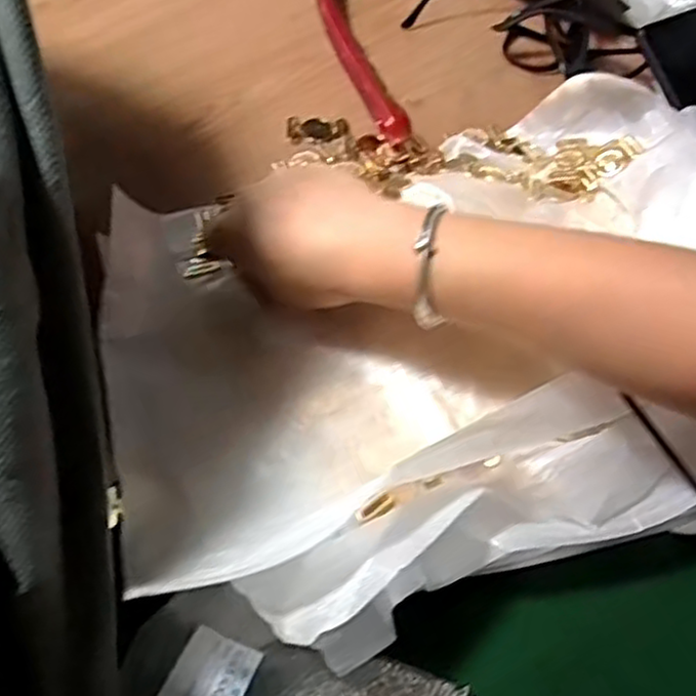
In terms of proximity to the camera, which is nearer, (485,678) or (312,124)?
(485,678)

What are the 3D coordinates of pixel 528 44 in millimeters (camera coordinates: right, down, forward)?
(139, -233, 542)

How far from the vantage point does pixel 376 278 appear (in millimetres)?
319

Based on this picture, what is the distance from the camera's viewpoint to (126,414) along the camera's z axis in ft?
1.143

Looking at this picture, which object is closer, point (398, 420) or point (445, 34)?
point (398, 420)

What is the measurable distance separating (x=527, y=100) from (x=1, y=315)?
15.52 inches

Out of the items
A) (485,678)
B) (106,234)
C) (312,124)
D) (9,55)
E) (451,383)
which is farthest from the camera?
(312,124)

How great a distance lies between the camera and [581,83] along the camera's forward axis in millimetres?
455

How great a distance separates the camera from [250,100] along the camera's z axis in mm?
533

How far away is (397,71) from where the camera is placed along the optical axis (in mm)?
538

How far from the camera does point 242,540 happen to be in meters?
0.304

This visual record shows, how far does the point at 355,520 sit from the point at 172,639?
0.088m

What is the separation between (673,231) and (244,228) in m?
0.227

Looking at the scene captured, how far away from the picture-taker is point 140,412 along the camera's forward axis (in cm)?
35.1

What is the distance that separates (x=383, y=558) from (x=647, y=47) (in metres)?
0.349

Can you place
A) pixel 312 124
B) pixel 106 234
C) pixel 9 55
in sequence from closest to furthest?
pixel 9 55 < pixel 106 234 < pixel 312 124

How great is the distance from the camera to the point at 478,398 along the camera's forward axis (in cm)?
35.5

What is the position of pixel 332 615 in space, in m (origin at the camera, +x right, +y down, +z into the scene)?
(-0.005, 0.103, 0.286)

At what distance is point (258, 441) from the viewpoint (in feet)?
1.143

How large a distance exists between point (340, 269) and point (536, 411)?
10.8 cm

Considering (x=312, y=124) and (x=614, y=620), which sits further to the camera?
(x=312, y=124)

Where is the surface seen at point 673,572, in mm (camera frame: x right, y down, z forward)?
(159, 110, 339)

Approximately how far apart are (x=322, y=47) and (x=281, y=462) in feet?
1.165
